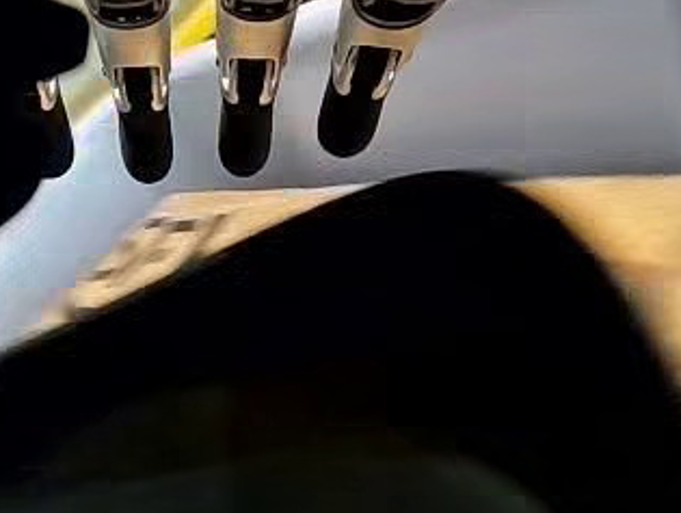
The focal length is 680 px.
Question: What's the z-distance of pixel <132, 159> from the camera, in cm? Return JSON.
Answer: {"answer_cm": 16.5}

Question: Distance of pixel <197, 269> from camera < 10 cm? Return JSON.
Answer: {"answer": false}

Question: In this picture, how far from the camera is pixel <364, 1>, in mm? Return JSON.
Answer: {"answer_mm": 125}

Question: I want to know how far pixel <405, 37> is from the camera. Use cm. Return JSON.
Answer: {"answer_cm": 13.5}

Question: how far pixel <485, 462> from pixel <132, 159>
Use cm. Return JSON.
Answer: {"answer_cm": 12.7}

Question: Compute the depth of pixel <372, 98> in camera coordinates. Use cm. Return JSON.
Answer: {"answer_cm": 15.4}

